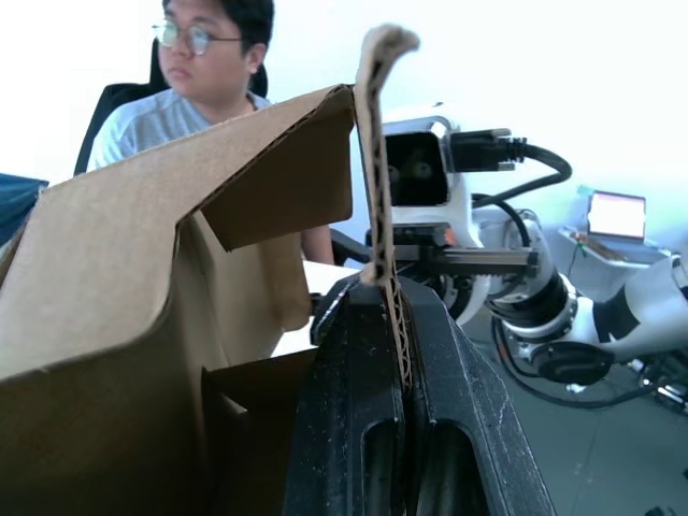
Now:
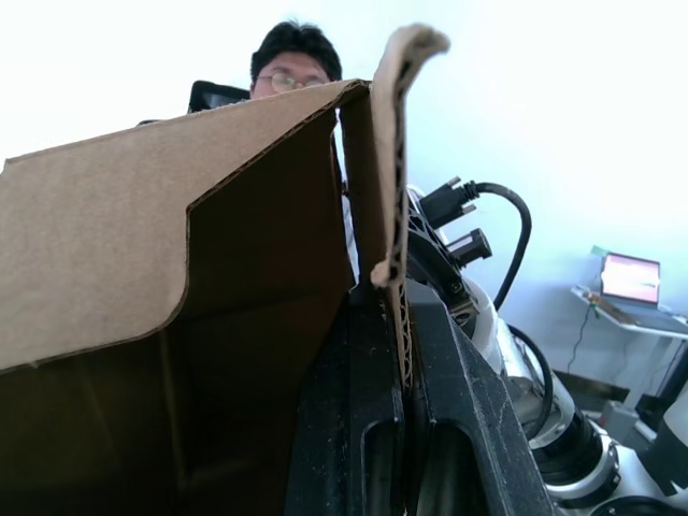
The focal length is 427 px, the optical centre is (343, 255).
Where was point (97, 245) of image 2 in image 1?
moved
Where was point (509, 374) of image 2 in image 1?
hidden
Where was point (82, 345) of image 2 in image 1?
on the gripper
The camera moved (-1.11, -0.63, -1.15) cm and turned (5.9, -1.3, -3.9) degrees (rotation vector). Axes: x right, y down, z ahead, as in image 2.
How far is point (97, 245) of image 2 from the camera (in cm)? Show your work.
Match in image 1: it moved, so can't triangulate
Estimated depth ≈ 6.3 cm
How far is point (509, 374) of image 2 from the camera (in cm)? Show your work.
Match in image 1: hidden, so can't triangulate
Estimated depth ≈ 26.0 cm
